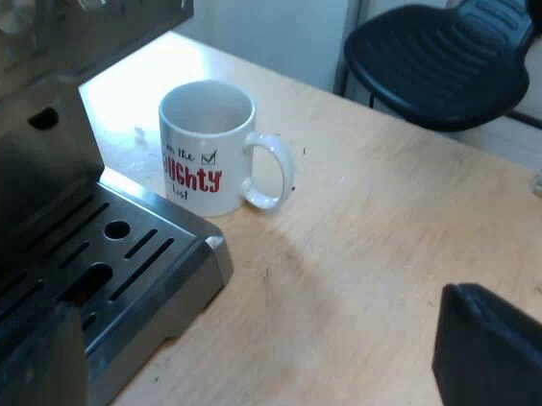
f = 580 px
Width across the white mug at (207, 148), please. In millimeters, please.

The white mug at (207, 148): about 100 millimeters.

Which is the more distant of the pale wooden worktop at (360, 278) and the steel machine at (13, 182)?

The pale wooden worktop is further.

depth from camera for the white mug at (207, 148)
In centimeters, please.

Depth: 45.9 centimeters.

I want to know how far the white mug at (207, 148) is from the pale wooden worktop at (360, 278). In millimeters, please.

Roughly 164 millimeters in a straight line.

